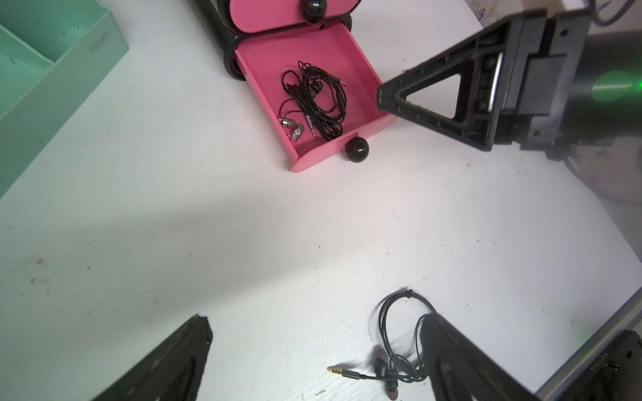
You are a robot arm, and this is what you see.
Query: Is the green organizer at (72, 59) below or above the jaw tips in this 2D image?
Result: above
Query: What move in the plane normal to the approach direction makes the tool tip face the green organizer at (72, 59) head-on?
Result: left: 23.6cm, then up: 10.2cm
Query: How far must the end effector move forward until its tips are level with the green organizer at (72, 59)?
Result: 18.8cm
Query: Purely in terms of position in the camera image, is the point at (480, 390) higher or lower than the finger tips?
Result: lower
